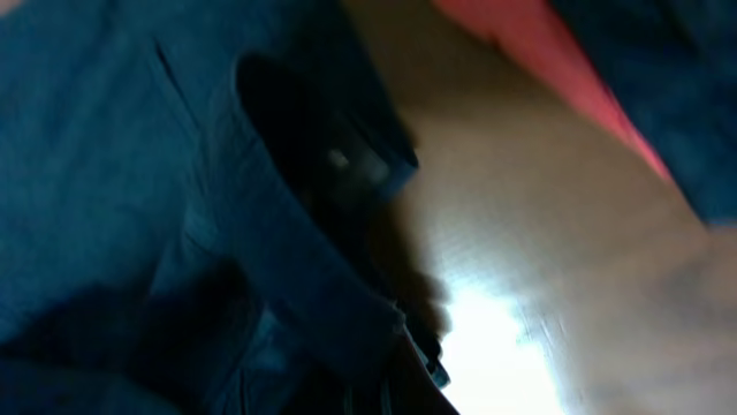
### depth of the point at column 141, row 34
Around 215 mm.

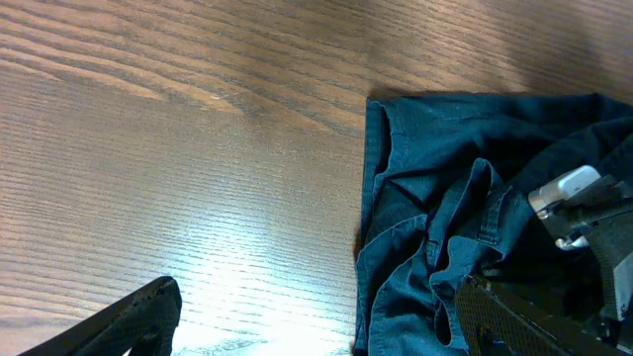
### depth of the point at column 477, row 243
Around 230 mm.

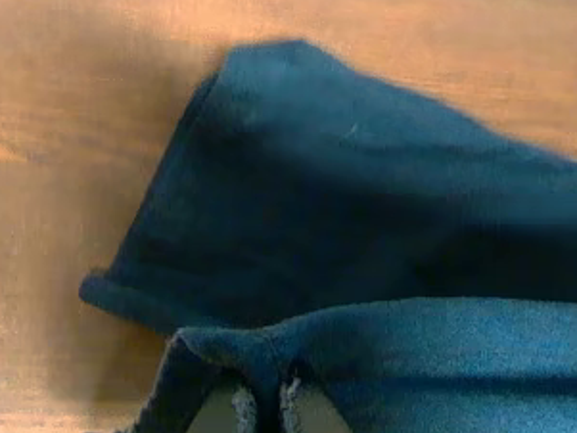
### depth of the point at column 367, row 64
Around 520 mm.

